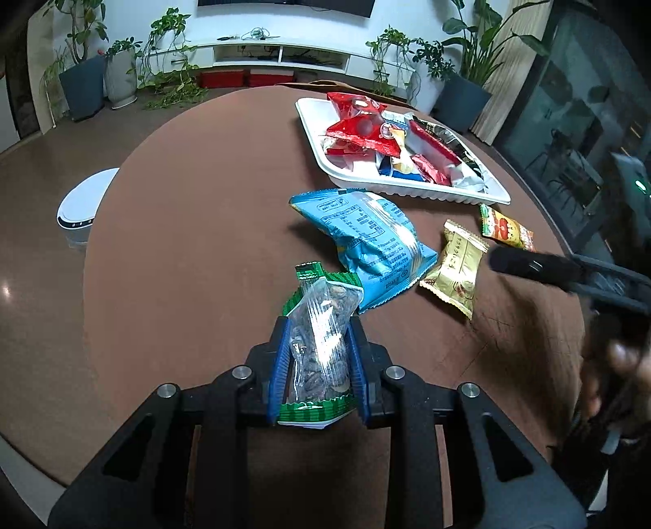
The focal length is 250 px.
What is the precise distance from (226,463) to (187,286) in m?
0.143

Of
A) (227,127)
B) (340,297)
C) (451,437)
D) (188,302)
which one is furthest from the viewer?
(227,127)

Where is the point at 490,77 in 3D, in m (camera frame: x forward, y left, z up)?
(1.559, -1.717, 1.843)

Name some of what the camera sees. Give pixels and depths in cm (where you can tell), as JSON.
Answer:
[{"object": "white tray", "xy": [407, 189], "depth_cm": 25.3}, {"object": "blue bag", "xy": [366, 240], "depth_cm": 17.0}, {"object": "brown round table", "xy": [195, 252], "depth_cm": 17.9}, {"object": "gold packet", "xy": [455, 265], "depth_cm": 20.2}, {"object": "orange-green packet", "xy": [507, 232], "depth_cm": 27.1}, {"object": "white bin", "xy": [81, 207]}]

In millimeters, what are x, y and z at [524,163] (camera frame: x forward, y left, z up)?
(2021, -2386, 1141)

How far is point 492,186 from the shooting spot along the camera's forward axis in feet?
1.021

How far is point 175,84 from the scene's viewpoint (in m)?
1.424

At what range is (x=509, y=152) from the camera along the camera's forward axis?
6.960 feet

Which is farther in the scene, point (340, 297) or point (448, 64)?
point (448, 64)

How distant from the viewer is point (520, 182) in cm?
191.9

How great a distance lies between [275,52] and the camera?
155.5 cm

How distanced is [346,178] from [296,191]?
51 millimetres

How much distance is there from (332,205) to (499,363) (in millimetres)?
202

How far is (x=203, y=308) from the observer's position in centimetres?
15.5

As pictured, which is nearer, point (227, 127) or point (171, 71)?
point (227, 127)

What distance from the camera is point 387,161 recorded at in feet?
0.920

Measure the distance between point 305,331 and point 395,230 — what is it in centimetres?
10.5

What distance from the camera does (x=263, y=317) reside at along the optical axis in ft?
0.526
